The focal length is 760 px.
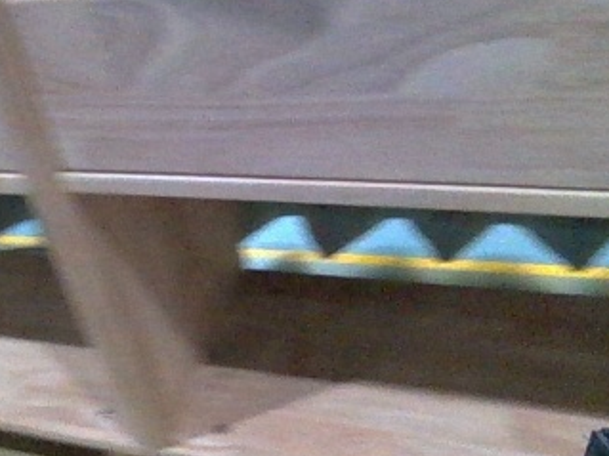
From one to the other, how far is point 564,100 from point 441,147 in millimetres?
71

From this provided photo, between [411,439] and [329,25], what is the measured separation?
477 mm

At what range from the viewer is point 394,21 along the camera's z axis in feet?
1.382

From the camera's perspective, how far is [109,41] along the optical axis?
1.581ft

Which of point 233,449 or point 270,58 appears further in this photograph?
point 233,449

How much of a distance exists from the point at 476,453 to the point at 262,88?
0.455 m

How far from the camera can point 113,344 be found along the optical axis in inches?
26.69

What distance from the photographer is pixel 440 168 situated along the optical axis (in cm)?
47.1

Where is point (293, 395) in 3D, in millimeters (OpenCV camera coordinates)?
(-13, 185, 831)

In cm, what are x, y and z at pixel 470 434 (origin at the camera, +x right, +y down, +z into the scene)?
(16.4, 20.6, 76.8)

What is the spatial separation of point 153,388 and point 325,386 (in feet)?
0.639

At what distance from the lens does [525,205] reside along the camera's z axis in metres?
0.469

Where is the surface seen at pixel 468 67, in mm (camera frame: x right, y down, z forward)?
(86, -85, 426)

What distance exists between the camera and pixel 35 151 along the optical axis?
1.820 feet

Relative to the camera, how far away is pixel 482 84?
1.411ft

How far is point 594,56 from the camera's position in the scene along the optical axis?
40.4 cm

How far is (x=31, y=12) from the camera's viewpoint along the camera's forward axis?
48.1 centimetres

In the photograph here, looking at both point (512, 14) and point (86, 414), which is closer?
point (512, 14)

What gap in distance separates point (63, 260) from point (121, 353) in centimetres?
12.1

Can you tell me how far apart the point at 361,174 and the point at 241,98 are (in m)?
0.089
